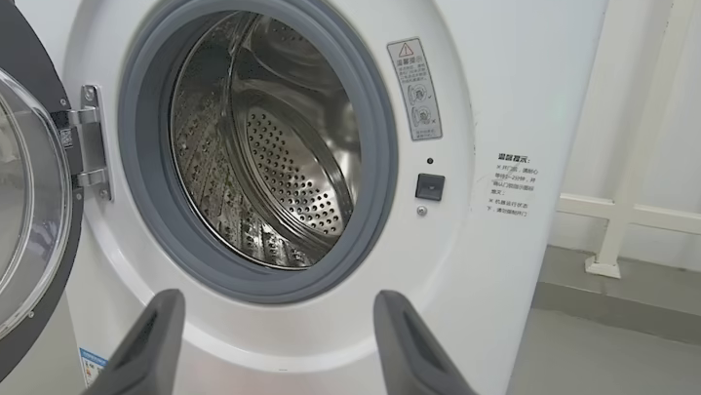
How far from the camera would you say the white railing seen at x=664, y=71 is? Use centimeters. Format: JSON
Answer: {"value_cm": 114.2}
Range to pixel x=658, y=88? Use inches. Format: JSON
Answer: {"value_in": 45.3}
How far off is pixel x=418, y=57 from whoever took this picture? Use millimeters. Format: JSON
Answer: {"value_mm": 418}
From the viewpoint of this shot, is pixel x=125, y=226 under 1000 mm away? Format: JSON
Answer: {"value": true}
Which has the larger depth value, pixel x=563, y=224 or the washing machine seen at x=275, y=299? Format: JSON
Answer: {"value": "pixel x=563, y=224"}
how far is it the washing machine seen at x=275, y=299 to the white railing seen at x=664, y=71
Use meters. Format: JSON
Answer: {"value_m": 1.016}
